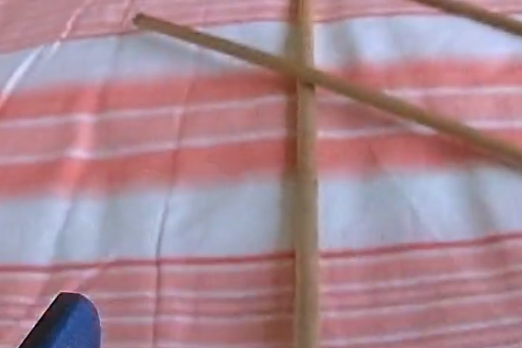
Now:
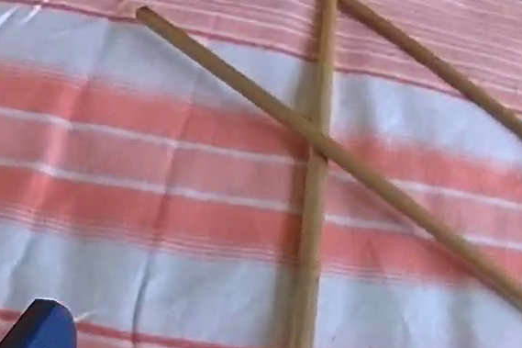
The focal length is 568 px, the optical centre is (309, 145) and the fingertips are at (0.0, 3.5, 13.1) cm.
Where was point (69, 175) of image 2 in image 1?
[96, 154]
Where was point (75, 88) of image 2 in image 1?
[95, 90]
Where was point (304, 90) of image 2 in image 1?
[289, 42]
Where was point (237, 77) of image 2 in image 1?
[227, 44]
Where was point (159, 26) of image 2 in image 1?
[155, 25]
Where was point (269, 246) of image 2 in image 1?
[270, 168]
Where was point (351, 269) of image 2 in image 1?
[354, 172]
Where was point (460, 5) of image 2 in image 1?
out of view
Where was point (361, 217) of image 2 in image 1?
[358, 128]
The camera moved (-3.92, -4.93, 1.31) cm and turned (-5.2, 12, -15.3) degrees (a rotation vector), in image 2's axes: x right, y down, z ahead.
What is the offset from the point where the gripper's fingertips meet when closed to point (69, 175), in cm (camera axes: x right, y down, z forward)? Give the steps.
In image 1: (96, 154)
Lens distortion: large, but it has little effect on this depth
Without the rotation = (96, 154) rotated by (5.2, -12, 15.3) degrees = (-41, 20)
Disparity in y = 20 − 175 = -155 px
Pixels from centre = 20 − 145 = -125 px
Depth = (focal length × move down − pixels from centre × move ahead) / disparity = (568 × (-4.93) − (-125) × 1.31) / (-155) = (-2800.24 − (-163.75)) / (-155) = -2636.49 / (-155) = 17.0 cm
Right of the camera ≈ -7.7 cm
Down from the camera ≈ 1.0 cm
Offset = (right, down, depth) − fingertips = (-7.7, 1.0, 17.0) − (0.0, 3.5, 13.1) = (-7.7, -2.5, 3.9) cm
If I closed now, would that point be between the fingertips? no
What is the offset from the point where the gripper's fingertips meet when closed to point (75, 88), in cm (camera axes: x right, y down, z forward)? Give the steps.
In image 1: (95, 90)
Lens distortion: large, but it has little effect on this depth
Without the rotation = (95, 90) rotated by (5.2, -12, 15.3) degrees = (-26, -50)
Disparity in y = -50 − 88 = -138 px
Pixels from centre = -50 − 145 = -195 px
Depth = (focal length × move down − pixels from centre × move ahead) / disparity = (568 × (-4.93) − (-195) × 1.31) / (-138) = (-2800.24 − (-255.45)) / (-138) = -2544.79 / (-138) = 18.4 cm
Right of the camera ≈ -8.1 cm
Down from the camera ≈ -2.0 cm
Offset = (right, down, depth) − fingertips = (-8.1, -2.0, 18.4) − (0.0, 3.5, 13.1) = (-8.1, -5.5, 5.3) cm
If I closed now, would that point be between the fingertips? no
